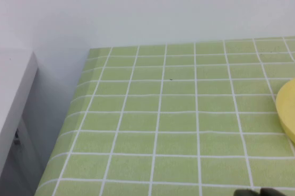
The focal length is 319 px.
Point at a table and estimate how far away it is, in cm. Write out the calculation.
Location: (137, 158)
Edge pixels: (55, 145), (293, 145)
Apparent size = 293 - 55 = 238 px
Physical size ~ 28.4 cm
Depth = focal length * physical size / apparent size = 319 * 28.4 / 238 = 38.1 cm
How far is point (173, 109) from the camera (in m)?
0.436
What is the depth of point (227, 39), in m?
0.570
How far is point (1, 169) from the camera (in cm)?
43.0
